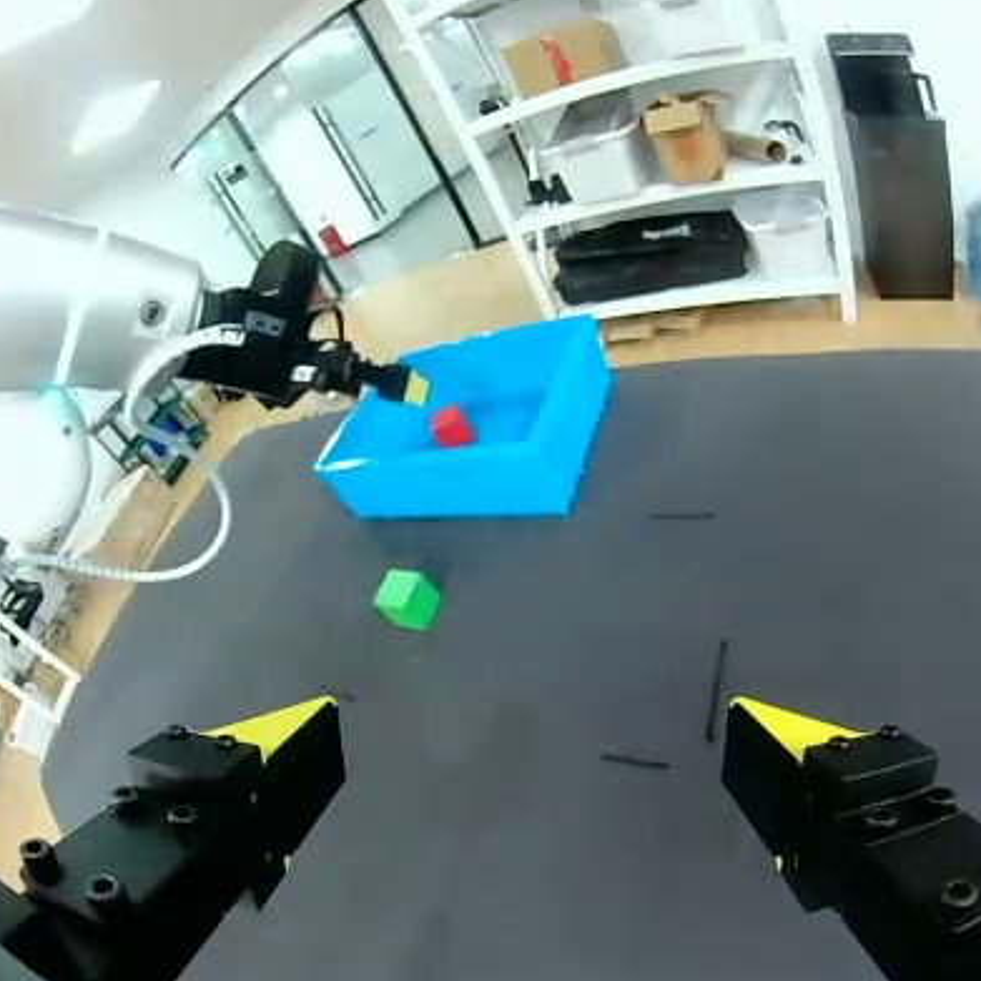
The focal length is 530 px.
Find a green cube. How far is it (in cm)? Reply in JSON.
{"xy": [405, 598], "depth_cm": 35.3}
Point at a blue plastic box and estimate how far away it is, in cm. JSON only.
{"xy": [425, 480], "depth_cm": 39.4}
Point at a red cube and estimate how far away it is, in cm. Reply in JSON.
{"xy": [447, 427], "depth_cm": 47.0}
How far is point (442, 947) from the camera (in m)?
0.210
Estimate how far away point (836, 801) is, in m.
0.064
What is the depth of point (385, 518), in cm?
47.1
